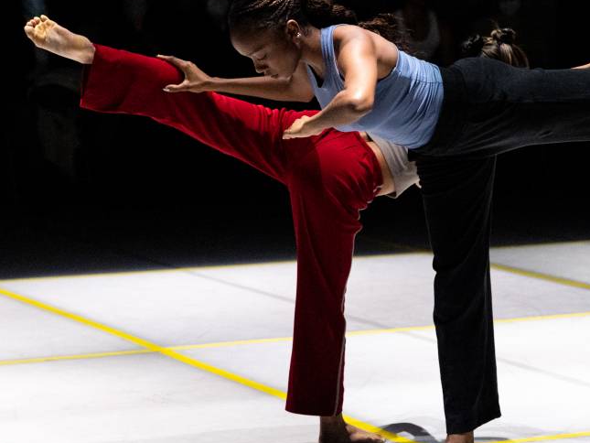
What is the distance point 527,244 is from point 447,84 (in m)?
4.72

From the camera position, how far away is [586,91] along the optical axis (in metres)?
4.77

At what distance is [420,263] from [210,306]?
1448mm

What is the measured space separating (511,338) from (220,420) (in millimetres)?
1590

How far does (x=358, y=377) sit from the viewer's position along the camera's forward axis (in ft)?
19.9

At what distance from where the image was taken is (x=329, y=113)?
4251mm

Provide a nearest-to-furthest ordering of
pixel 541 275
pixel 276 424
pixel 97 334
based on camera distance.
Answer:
pixel 276 424, pixel 97 334, pixel 541 275

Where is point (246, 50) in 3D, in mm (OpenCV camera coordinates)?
(-125, -439, 4653)

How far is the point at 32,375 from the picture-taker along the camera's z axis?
6155 millimetres

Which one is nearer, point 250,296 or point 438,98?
point 438,98

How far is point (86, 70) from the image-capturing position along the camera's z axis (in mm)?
4717

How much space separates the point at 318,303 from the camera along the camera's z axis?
4.91 meters

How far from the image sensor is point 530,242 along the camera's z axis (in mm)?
9322

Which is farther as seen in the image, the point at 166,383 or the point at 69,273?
the point at 69,273

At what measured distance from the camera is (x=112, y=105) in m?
4.79

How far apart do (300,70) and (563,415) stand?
1.50m

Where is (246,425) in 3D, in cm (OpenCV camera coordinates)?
(-14, 61, 542)

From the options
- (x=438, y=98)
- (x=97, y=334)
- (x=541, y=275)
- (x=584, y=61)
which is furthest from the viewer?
(x=584, y=61)

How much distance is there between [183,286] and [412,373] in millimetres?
2155

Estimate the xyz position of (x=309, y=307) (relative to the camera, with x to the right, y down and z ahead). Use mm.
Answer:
(40, 235, 4915)

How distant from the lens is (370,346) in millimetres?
6582

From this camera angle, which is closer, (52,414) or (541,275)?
(52,414)

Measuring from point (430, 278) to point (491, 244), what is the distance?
4.08ft
